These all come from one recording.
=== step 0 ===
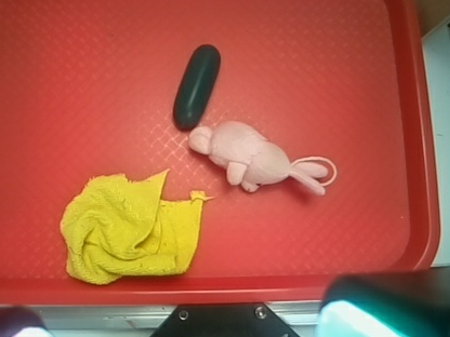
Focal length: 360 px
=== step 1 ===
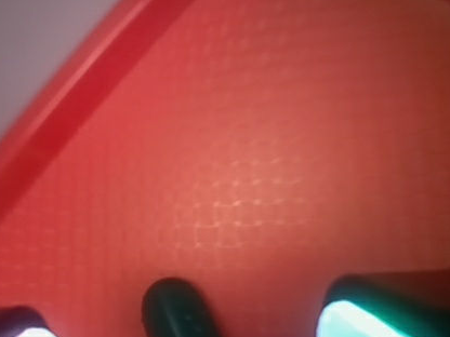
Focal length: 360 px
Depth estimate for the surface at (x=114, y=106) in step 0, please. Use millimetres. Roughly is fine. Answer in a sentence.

By my estimate, the surface at (x=114, y=106) in step 0 is 306 mm from the camera.

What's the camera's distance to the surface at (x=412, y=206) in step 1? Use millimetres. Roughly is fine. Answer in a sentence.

Relative to the camera, the surface at (x=412, y=206) in step 1 sits at a depth of 145 mm.

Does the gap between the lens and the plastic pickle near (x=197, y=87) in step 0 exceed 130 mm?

yes

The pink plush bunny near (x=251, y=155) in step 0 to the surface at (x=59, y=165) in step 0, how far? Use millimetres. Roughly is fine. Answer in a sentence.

Measured point to point, the pink plush bunny near (x=251, y=155) in step 0 and the surface at (x=59, y=165) in step 0 are 161 mm apart.

